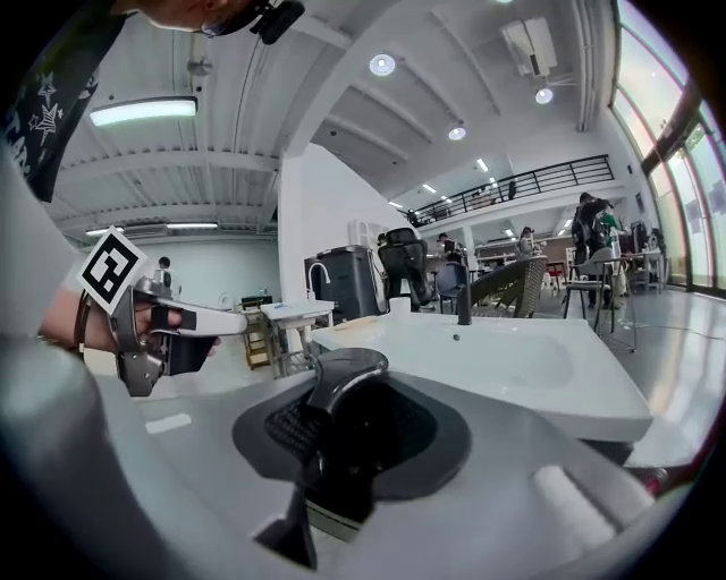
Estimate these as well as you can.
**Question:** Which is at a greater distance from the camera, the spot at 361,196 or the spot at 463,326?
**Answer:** The spot at 361,196.

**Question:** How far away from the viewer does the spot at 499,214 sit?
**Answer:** About 14.1 ft.

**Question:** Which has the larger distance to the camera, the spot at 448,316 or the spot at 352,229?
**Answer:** The spot at 352,229.

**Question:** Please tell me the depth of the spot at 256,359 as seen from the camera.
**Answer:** About 6.0 ft.

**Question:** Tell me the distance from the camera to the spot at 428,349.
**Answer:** About 1.1 ft.

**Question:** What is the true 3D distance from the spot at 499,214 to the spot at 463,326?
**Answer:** About 20.1 ft.

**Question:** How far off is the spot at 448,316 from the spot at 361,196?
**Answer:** About 12.2 ft.

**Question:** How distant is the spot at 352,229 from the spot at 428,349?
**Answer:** About 10.6 ft.

